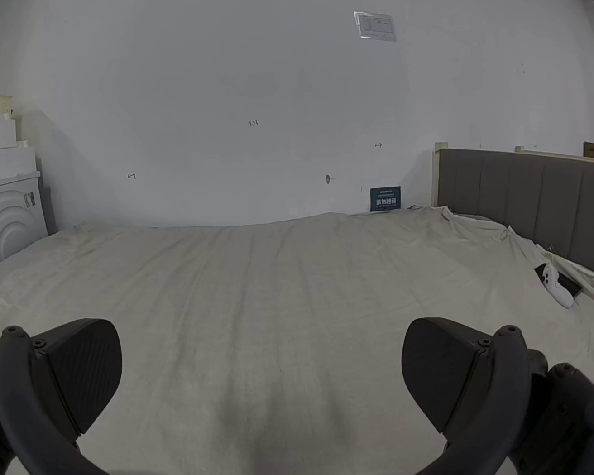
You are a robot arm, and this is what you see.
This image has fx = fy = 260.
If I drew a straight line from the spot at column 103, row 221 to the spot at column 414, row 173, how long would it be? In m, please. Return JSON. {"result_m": 1.692}
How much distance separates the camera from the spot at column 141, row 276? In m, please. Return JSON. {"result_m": 0.628}
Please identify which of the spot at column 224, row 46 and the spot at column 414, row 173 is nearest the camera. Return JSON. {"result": "spot at column 224, row 46"}
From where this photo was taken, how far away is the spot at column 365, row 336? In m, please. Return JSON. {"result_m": 0.450}
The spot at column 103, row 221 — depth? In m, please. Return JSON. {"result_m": 1.122}
